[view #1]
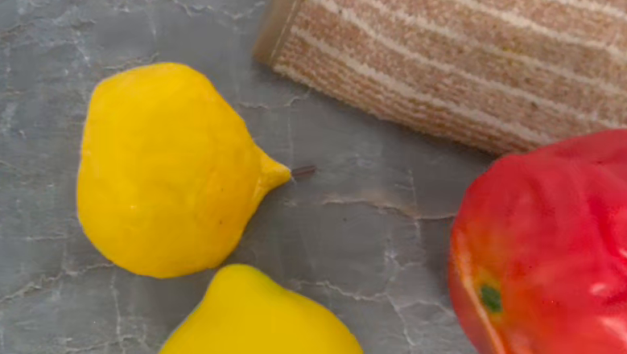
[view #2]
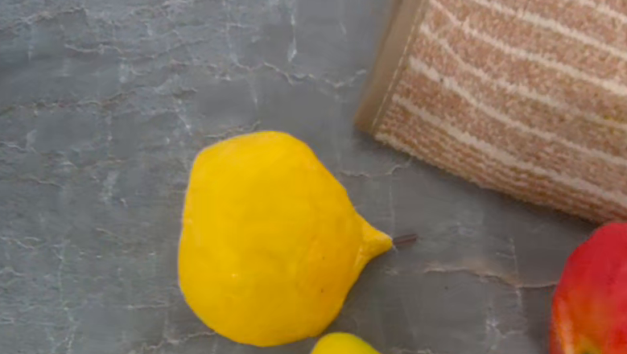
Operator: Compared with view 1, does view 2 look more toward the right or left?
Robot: left
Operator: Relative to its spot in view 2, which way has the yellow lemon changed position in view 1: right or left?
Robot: left
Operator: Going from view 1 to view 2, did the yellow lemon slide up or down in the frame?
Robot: down
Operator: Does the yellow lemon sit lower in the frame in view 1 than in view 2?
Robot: no
